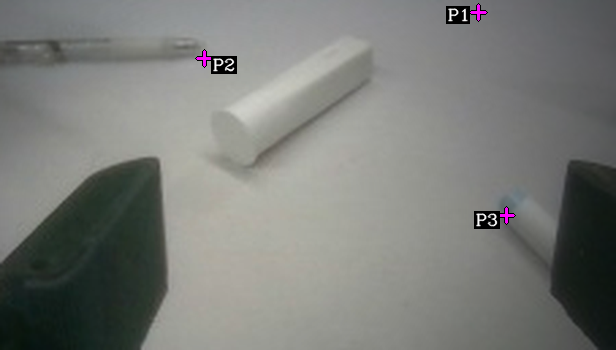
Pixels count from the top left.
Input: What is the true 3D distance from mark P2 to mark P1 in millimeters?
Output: 166mm
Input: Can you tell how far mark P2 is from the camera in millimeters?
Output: 333mm
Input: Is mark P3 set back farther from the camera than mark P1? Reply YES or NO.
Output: NO
